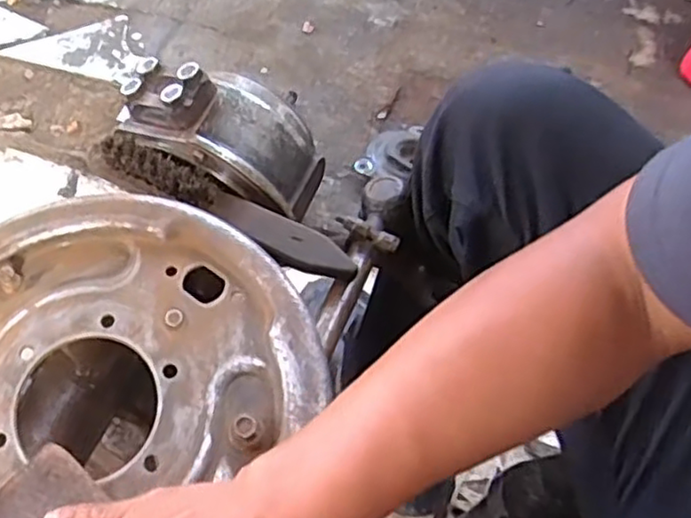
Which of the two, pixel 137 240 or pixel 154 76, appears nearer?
pixel 137 240

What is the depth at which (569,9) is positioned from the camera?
1233mm

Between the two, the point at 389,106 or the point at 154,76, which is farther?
the point at 389,106

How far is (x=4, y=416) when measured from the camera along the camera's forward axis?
1.321 ft

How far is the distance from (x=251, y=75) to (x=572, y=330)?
877 mm

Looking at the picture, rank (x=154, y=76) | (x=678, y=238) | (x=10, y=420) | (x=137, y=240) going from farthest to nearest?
(x=154, y=76) > (x=137, y=240) > (x=10, y=420) > (x=678, y=238)

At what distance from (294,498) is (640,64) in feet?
3.503

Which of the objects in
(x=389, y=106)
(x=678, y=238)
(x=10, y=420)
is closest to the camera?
(x=678, y=238)

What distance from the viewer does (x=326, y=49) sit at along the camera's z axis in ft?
3.668

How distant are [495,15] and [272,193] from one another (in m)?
0.830

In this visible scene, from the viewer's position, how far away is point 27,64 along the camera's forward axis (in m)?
1.029

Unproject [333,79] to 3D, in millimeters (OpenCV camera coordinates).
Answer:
(-22, -294, 1087)

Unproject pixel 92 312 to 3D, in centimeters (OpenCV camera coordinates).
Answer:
(-17.3, 3.7, 43.7)

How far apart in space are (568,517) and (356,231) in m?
0.272

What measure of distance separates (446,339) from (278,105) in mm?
295

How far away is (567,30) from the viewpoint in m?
1.202

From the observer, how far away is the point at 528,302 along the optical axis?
0.330 meters

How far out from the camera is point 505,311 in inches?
13.02

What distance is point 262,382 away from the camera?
43.1 centimetres

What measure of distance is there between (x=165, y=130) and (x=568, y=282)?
0.323m

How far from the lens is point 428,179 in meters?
0.516

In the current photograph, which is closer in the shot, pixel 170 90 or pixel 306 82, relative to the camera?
pixel 170 90

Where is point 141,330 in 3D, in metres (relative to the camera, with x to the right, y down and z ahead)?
(-0.137, 0.048, 0.436)
